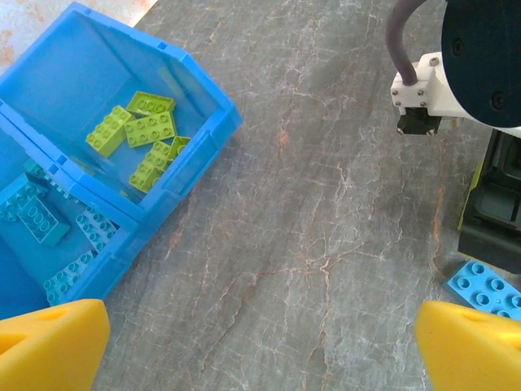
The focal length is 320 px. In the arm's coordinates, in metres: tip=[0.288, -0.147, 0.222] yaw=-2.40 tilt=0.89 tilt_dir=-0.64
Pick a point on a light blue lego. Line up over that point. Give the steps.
Light blue lego: pixel (44, 221)
Going straight down, the gripper lands at: (318, 328)
Error right in the image ≈ -0.310 m
Error up in the image ≈ 0.120 m
Image right, in the arm's axes = (cos(yaw), sin(yaw)) = (cos(-2.40), sin(-2.40)) = (-0.737, -0.675)
Image up, in the arm's axes = (-sin(yaw), cos(yaw)) = (0.675, -0.737)
Move = error right * image right + error up * image up = -0.310 * (-0.737, -0.675) + 0.120 * (0.675, -0.737) = (0.309, 0.121) m
Goal = tip + move = (0.288, -0.147) + (0.309, 0.121) = (0.597, -0.026) m
Length of the move = sqrt(0.309^2 + 0.121^2) = 0.332 m
Lined up to begin with (within 0.02 m)? 0.332 >= 0.02, so no
